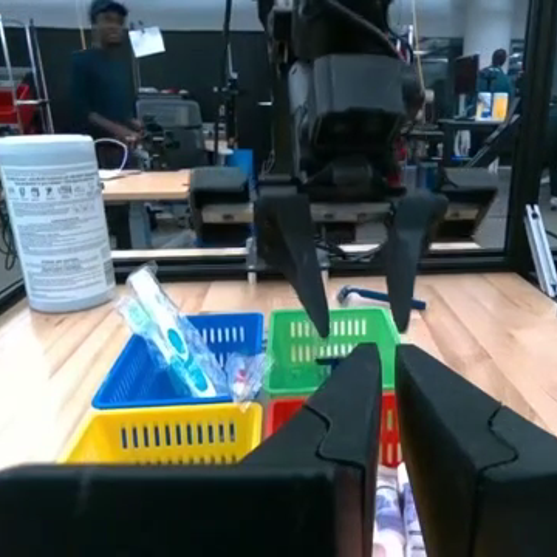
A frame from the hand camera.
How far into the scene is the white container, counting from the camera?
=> around 23.4 inches
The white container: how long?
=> around 8.5 inches
